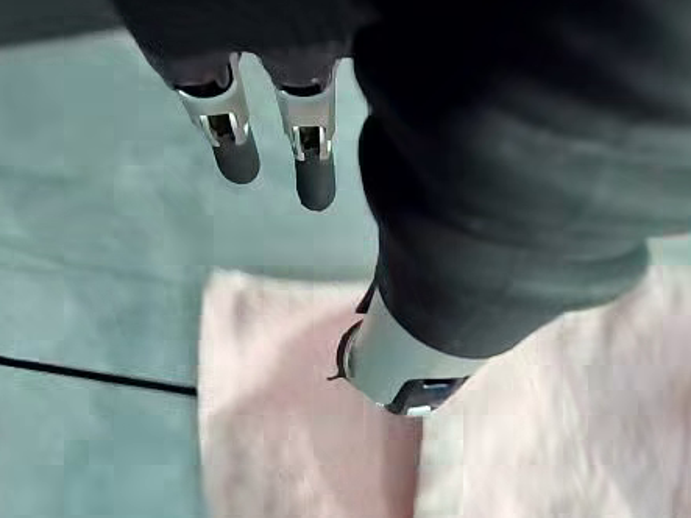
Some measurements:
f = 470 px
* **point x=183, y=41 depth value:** 9.8 cm
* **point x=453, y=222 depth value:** 6.8 cm
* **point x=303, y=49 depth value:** 9.4 cm
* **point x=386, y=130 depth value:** 7.0 cm
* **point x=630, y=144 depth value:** 5.2 cm
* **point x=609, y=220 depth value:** 6.0 cm
